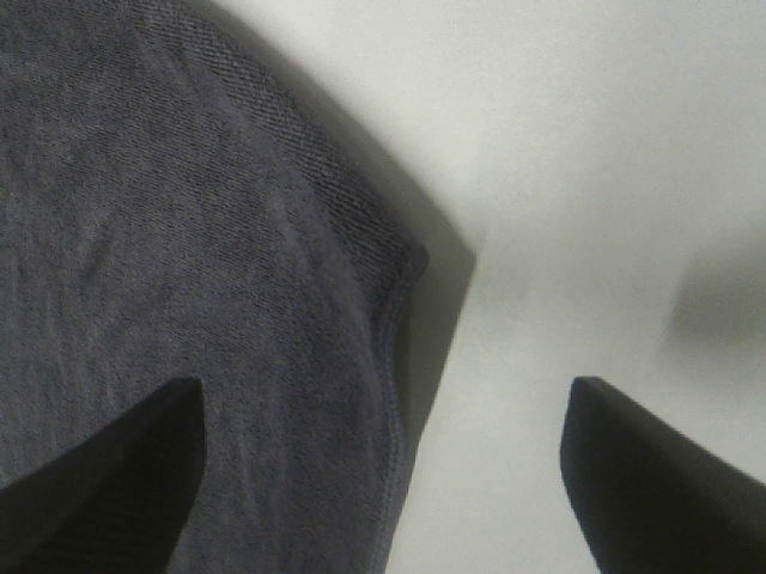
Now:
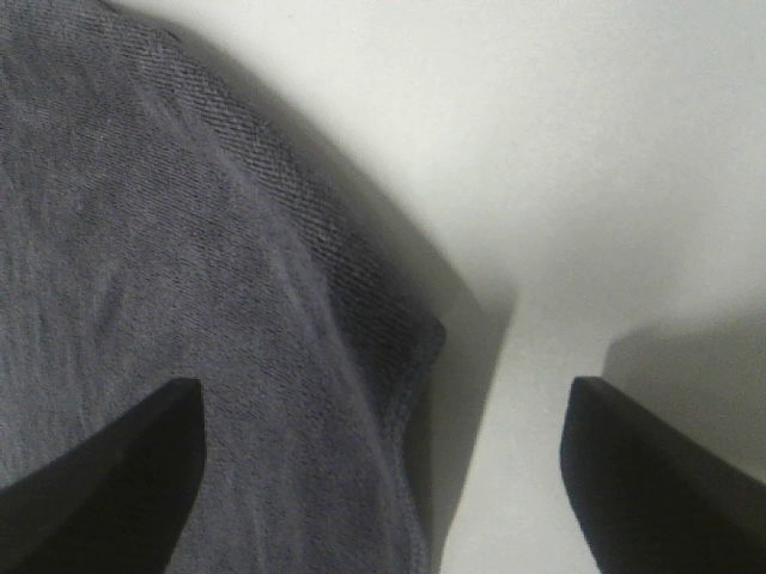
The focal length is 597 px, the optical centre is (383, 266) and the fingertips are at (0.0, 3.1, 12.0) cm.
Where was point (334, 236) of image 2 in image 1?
[336, 172]
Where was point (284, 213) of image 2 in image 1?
[289, 153]
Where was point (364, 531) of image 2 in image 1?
[346, 441]
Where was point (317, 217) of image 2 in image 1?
[321, 155]
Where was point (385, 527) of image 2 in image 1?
[367, 434]
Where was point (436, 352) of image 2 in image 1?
[422, 268]
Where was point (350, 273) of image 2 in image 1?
[350, 202]
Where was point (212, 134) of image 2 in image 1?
[219, 84]
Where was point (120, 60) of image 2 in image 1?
[126, 14]
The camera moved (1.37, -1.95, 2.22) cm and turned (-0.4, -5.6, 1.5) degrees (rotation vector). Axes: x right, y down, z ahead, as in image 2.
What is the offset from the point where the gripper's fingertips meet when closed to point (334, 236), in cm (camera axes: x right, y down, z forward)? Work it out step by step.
In image 1: (336, 172)
Lens distortion: small
Without the rotation = (336, 172) rotated by (0.4, 5.6, -1.5) degrees = (392, 169)
Disparity in y = 169 - 236 = -67 px
Pixels from centre = 169 - 266 = -97 px
Depth = (focal length · move down - pixels from centre · move ahead) / disparity = (597 · (-1.95) - (-97) · 2.22) / (-67) = (-1164.15 - (-215.34)) / (-67) = -948.81 / (-67) = 14.2 cm
Right of the camera = (x - centre x) · depth / focal length = (334 - 383) · 14.2 / 597 = -1.2 cm
Down from the camera = (y - centre y) · depth / focal length = (236 - 266) · 14.2 / 597 = -0.7 cm
From the fingertips = (right, down, depth) - fingertips = (-1.2, -0.7, 14.2) - (0.0, 3.1, 12.0) = (-1.2, -3.8, 2.2) cm
Is that point where the fingertips would close? no
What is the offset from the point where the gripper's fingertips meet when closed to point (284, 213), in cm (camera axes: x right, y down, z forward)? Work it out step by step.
In image 1: (289, 153)
Lens distortion: small
Without the rotation = (289, 153) rotated by (0.4, 5.6, -1.5) degrees = (345, 152)
Disparity in x = 345 - 284 = 61 px
Pixels from centre = 345 - 383 = -38 px
Depth = (focal length · move right - pixels from centre · move ahead) / disparity = (597 · 1.37 - (-38) · 2.22) / 61 = (817.89 - (-84.36)) / 61 = 902.25 / 61 = 14.8 cm
Right of the camera = (x - centre x) · depth / focal length = (284 - 383) · 14.8 / 597 = -2.5 cm
Down from the camera = (y - centre y) · depth / focal length = (213 - 266) · 14.8 / 597 = -1.3 cm
From the fingertips = (right, down, depth) - fingertips = (-2.5, -1.3, 14.8) - (0.0, 3.1, 12.0) = (-2.5, -4.4, 2.8) cm
Is that point where the fingertips would close? no
